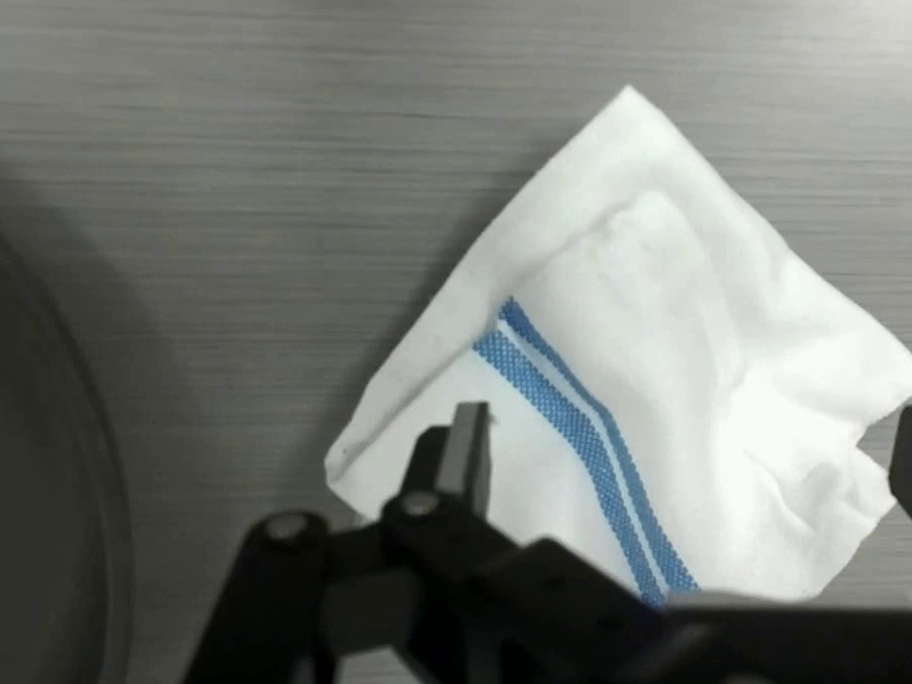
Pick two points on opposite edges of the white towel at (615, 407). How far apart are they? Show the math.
Real span ~ 16.7 cm
Opposite edges: (458, 267), (818, 590)
Span in pixels = sqrt((818 - 458)**2 + (590 - 267)**2) = 484 px
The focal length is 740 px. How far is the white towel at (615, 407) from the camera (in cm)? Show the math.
Depth = focal length * real span / span in pixels = 740 * 16.7 / 484 = 25.5 cm
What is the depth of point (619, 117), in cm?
21.5
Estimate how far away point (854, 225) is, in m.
0.259
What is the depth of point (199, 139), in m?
0.235
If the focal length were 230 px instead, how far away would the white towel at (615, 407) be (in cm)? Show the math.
Depth = focal length * real span / span in pixels = 230 * 16.7 / 484 = 7.9 cm
